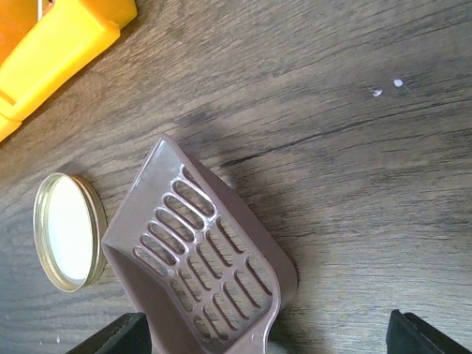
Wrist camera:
(1) Turned a quarter turn counterclockwise, would the brown scoop at pixel column 199, row 265 sit above the lid at pixel column 69, row 218 in the picture?
(A) no (B) yes
Solution: B
(2) Which side of the image has the orange bin at pixel column 19, row 57 in it, right or left?
(A) left (B) right
Solution: A
(3) Taking x as the pixel column, increasing rightward, which object would argmax over x return: the lid at pixel column 69, row 218 or the brown scoop at pixel column 199, row 265?
(A) the lid (B) the brown scoop
Solution: B
